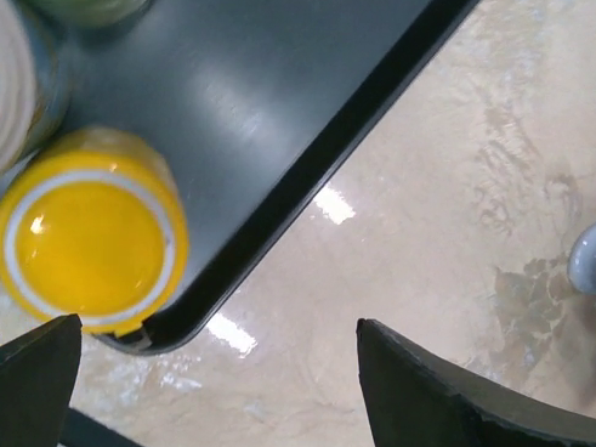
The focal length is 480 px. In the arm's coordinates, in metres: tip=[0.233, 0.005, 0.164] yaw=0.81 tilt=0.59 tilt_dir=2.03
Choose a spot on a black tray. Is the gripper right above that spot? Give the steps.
Black tray: at (261, 64)
Spot straight below the gripper: (188, 263)
Gap right in the picture ≈ 0.054 m
Gap up in the picture ≈ 0.090 m
Picture right, in the arm's axes = (cos(yaw), sin(yaw)) = (cos(0.81), sin(0.81)) = (0.689, 0.724)
Picture up, in the arm's axes = (-sin(yaw), cos(yaw)) = (-0.724, 0.689)
Move = gap right * picture right + gap up * picture up = 0.054 * (0.689, 0.724) + 0.090 * (-0.724, 0.689) = (-0.028, 0.101) m
New position = tip + move = (0.233, 0.005) + (-0.028, 0.101) = (0.205, 0.106) m
Length of the move = sqrt((-0.028)^2 + 0.101^2) = 0.105 m
Lined up (within 0.02 m)? 0.105 >= 0.02, so no
